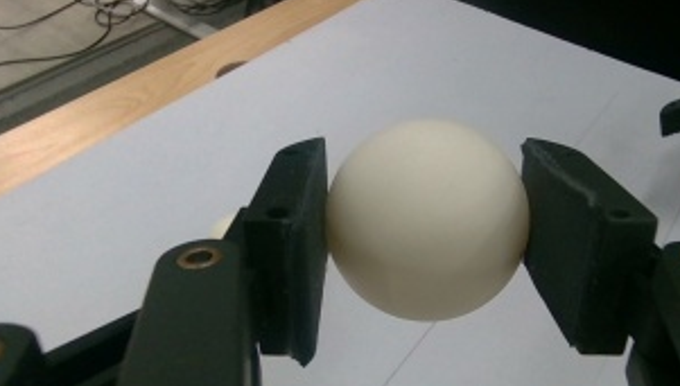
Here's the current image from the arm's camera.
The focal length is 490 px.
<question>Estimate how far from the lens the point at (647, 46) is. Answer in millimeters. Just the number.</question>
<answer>1022</answer>
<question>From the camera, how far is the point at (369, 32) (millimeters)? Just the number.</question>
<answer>536</answer>
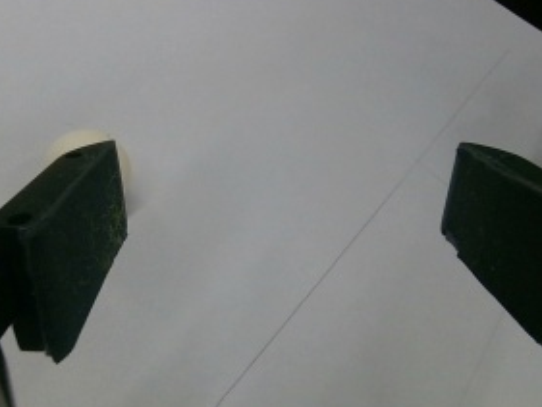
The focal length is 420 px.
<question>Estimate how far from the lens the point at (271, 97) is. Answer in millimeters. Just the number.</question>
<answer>282</answer>
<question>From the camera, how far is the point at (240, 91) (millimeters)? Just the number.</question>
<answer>277</answer>
